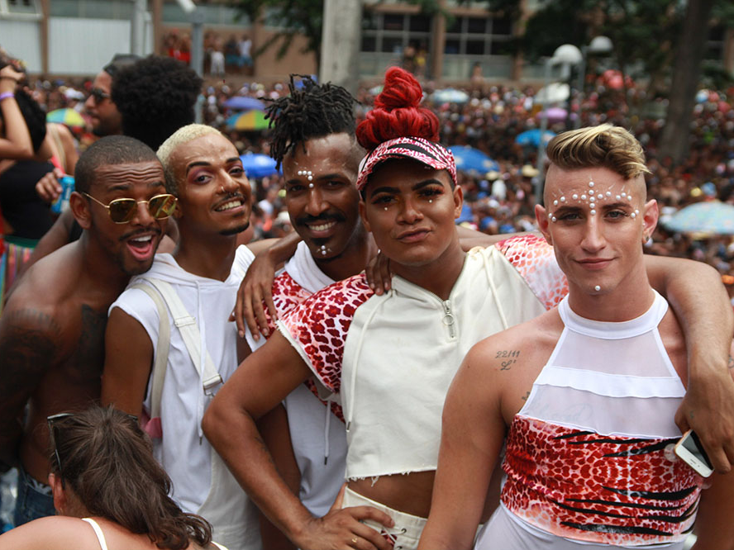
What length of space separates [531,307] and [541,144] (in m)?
17.1

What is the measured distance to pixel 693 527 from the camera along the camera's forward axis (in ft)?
7.57

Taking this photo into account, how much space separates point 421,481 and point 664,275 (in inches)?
37.3

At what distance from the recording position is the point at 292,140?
9.55 feet

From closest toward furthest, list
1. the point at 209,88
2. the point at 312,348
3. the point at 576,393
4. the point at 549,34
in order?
the point at 576,393, the point at 312,348, the point at 549,34, the point at 209,88

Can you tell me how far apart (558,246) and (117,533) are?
53.1 inches

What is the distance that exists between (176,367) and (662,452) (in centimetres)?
162

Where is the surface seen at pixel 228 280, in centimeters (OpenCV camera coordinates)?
(-53, 2, 313)

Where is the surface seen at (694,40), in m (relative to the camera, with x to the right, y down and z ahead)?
(8.60, -6.15, 21.27)

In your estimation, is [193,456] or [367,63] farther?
[367,63]

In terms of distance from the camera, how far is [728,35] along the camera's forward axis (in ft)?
123

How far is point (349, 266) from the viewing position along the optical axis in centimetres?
297

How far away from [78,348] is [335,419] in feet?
3.26

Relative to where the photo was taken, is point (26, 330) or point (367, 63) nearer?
point (26, 330)

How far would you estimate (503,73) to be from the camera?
126ft

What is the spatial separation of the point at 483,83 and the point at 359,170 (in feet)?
111

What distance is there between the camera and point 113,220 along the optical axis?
288 centimetres

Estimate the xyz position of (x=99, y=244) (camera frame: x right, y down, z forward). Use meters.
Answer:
(-0.98, -0.11, 2.98)

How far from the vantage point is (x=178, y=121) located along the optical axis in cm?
401

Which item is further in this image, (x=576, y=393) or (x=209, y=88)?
(x=209, y=88)

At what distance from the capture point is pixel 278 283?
2.94 meters

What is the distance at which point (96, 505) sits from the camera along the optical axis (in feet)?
6.81

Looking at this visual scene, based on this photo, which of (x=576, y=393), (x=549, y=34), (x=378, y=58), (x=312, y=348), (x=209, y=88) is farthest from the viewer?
(x=378, y=58)
